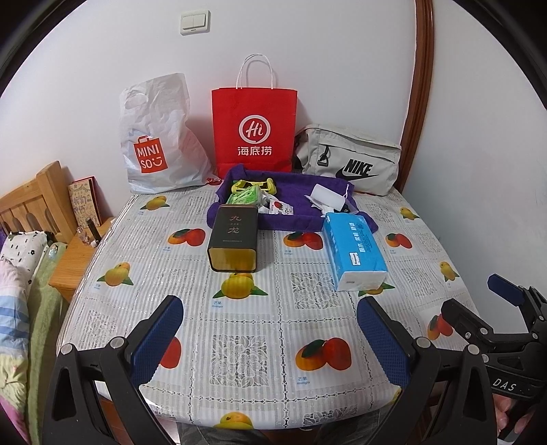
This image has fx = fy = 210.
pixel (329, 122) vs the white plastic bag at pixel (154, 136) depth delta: 0.23 m
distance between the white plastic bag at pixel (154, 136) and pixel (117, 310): 0.39 m
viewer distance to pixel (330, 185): 0.59 m
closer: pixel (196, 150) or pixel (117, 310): pixel (117, 310)
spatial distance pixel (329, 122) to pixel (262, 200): 0.43 m
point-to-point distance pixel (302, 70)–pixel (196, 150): 0.42 m
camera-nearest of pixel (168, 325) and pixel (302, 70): pixel (168, 325)
